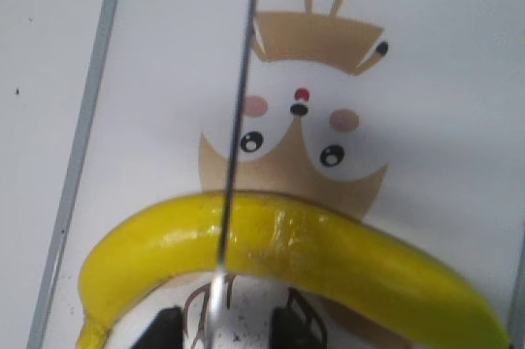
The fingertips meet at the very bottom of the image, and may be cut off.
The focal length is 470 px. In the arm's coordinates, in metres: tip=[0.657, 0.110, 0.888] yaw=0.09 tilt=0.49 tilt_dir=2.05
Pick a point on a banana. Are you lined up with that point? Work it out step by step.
Banana: at (292, 253)
Spot straight below the gripper: (266, 309)
Offset right in the image ≈ 0.014 m
Offset up in the image ≈ 0.025 m
Image right, in the arm's axes = (cos(yaw), sin(yaw)) = (cos(0.09), sin(0.09)) = (0.996, 0.090)
Image up, in the arm's axes = (-sin(yaw), cos(yaw)) = (-0.090, 0.996)
Move = offset right × image right + offset up × image up = 0.014 × (0.996, 0.090) + 0.025 × (-0.090, 0.996) = (0.012, 0.026) m
Goal = tip + move = (0.657, 0.110) + (0.012, 0.026) = (0.669, 0.136) m
Distance to move = √(0.012² + 0.026²) = 0.029 m
Lined up (within 0.02 m)? 0.029 ≥ 0.02, so no
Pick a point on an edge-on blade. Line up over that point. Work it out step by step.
Edge-on blade: at (240, 116)
Spot straight below the gripper: (266, 309)
Offset right in the image ≈ -0.012 m
Offset up in the image ≈ 0.090 m
Image right, in the arm's axes = (cos(yaw), sin(yaw)) = (cos(0.09), sin(0.09)) = (0.996, 0.090)
Image up, in the arm's axes = (-sin(yaw), cos(yaw)) = (-0.090, 0.996)
Move = offset right × image right + offset up × image up = -0.012 × (0.996, 0.090) + 0.090 × (-0.090, 0.996) = (-0.020, 0.089) m
Goal = tip + move = (0.657, 0.110) + (-0.020, 0.089) = (0.637, 0.199) m
Distance to move = √((-0.020)² + 0.089²) = 0.091 m
Lined up to begin with (within 0.02 m)? 0.091 ≥ 0.02, so no
